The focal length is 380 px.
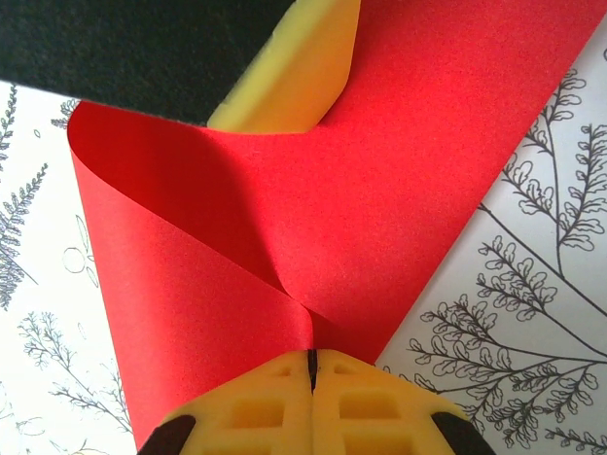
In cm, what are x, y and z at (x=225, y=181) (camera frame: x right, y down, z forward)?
(-2.0, -1.2, 9.5)

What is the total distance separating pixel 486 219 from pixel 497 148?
1.6 centimetres

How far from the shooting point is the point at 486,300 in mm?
85

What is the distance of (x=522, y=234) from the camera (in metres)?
0.083

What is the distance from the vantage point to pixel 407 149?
85 millimetres

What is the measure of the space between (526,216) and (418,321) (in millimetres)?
34

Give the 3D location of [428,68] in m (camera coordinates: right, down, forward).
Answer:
(0.028, -0.035, 0.083)

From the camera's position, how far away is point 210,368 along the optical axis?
9.2 centimetres

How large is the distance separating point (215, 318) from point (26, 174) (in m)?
0.080

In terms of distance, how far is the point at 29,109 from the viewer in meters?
0.117

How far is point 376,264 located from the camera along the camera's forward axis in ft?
0.288

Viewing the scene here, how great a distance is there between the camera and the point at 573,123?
3.13 inches

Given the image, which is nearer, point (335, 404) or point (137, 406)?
point (335, 404)

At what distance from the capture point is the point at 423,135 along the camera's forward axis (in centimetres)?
8.4

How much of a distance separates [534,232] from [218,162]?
7.5 centimetres

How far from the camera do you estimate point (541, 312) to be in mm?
82

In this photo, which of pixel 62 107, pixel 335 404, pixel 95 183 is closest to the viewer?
pixel 335 404

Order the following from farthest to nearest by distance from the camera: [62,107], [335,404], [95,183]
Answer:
[62,107] > [95,183] > [335,404]

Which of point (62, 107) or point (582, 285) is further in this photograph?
point (62, 107)

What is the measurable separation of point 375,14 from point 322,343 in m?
0.077

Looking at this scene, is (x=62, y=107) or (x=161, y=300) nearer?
(x=161, y=300)

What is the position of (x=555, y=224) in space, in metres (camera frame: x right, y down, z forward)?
(0.055, -0.001, 0.081)
